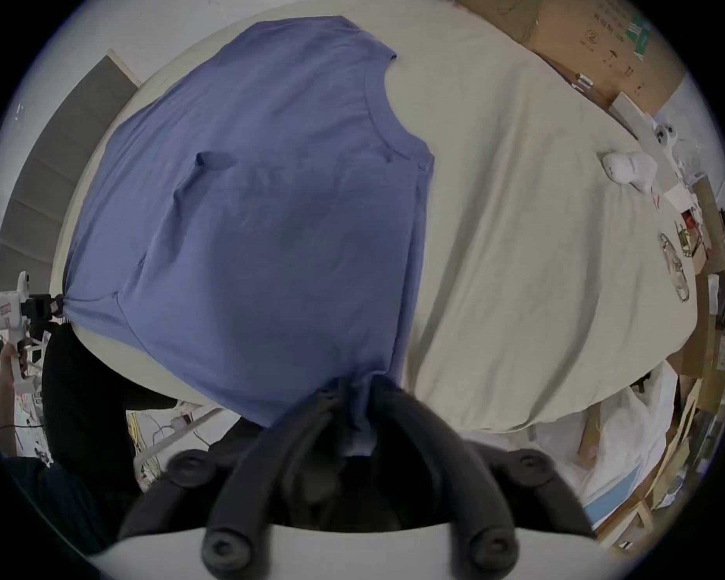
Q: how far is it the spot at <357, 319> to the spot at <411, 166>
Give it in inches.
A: Best guess: 3.8 in.
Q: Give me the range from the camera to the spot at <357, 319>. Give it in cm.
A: Somewhere near 11.4 cm.
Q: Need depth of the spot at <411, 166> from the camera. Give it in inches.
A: About 4.7 in.
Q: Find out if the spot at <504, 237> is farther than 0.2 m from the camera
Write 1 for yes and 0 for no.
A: 0
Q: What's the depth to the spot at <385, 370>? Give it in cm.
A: I'd say 10.7 cm.
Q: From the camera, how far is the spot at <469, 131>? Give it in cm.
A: That's 12.5 cm.
